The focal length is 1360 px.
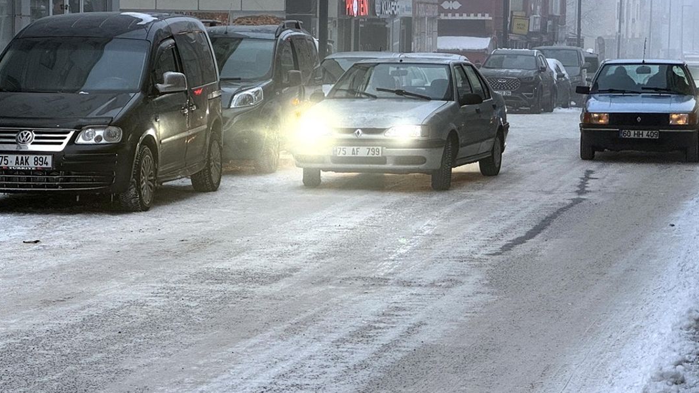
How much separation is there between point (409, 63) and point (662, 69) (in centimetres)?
613

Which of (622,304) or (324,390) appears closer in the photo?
(324,390)

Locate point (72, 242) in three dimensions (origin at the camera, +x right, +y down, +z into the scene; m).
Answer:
(-2.28, 0.38, 11.20)

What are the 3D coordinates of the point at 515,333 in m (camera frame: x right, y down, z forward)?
(0.95, 0.78, 7.74)

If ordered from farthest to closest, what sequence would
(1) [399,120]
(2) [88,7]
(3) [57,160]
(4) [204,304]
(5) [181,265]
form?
1. (2) [88,7]
2. (1) [399,120]
3. (3) [57,160]
4. (5) [181,265]
5. (4) [204,304]

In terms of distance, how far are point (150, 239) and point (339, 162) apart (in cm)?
415

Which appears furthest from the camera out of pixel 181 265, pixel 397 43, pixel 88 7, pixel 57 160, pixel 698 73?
pixel 397 43

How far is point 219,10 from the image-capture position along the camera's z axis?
167 ft

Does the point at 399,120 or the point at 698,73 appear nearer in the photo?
the point at 399,120

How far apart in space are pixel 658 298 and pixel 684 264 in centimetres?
134

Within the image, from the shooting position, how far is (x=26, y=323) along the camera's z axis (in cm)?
785

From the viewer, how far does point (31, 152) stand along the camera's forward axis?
1289cm

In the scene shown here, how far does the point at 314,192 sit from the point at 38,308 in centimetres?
716

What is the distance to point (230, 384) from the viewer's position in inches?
255

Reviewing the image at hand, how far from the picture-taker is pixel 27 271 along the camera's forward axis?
9710mm

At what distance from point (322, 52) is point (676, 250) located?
20.4m

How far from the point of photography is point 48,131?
1296 cm

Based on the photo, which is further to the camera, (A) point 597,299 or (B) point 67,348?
(A) point 597,299

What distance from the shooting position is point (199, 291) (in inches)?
352

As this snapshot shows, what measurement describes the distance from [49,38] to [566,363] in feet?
29.6

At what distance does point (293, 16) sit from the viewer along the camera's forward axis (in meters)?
50.4

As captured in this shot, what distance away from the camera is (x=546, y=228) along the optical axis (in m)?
12.4

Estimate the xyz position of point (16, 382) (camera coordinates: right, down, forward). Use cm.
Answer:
(-159, 89, 646)
